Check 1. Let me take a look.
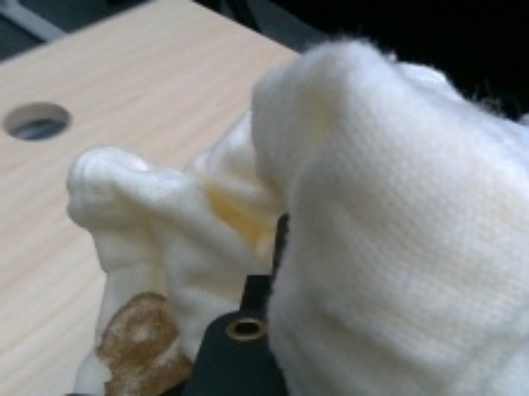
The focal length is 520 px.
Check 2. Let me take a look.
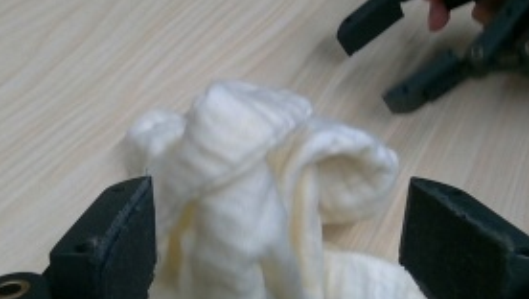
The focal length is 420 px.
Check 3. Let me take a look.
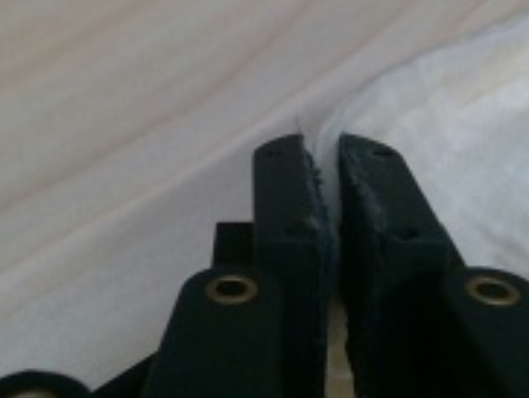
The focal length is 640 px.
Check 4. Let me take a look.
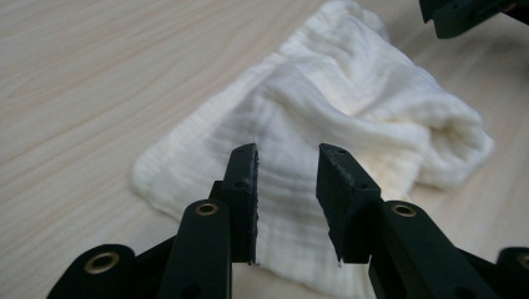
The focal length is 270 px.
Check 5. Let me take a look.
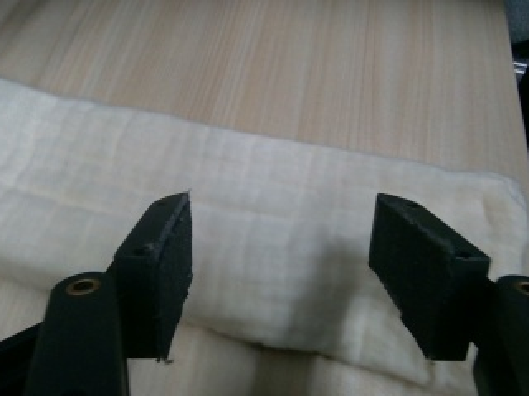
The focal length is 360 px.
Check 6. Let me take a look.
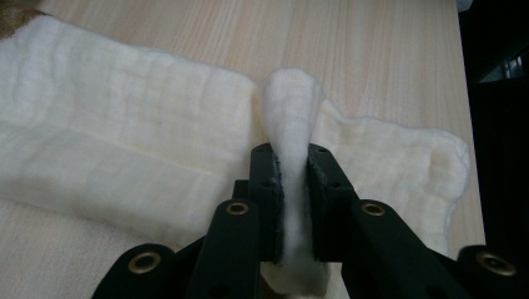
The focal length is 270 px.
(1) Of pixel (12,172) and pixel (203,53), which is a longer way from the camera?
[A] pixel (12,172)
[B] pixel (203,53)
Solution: [B] pixel (203,53)
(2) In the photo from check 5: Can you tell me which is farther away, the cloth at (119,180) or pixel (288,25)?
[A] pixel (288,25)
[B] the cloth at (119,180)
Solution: [A] pixel (288,25)
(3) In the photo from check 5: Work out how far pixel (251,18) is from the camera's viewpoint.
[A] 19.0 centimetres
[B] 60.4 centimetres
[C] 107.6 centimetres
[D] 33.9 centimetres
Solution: [A] 19.0 centimetres
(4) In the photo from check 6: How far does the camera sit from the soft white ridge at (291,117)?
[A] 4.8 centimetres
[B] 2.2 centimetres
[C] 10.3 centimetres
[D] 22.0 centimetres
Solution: [C] 10.3 centimetres
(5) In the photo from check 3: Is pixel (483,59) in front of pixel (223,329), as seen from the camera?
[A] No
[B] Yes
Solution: [A] No
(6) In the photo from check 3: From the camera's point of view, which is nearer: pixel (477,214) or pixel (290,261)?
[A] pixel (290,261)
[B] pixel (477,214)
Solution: [A] pixel (290,261)
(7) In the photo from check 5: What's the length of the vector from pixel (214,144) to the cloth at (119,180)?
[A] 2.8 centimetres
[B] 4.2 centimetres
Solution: [B] 4.2 centimetres
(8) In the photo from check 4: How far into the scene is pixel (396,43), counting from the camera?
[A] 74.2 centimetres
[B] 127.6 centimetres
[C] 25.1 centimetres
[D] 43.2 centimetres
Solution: [C] 25.1 centimetres
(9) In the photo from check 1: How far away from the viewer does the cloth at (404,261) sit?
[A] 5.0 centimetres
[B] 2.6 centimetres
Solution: [A] 5.0 centimetres
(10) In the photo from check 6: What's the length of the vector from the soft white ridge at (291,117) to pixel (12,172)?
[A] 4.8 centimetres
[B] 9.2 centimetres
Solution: [B] 9.2 centimetres
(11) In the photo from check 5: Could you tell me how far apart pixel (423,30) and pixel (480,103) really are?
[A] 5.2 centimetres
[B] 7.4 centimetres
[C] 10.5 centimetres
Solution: [A] 5.2 centimetres
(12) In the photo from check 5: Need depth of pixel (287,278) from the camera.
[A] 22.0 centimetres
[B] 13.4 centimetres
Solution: [B] 13.4 centimetres
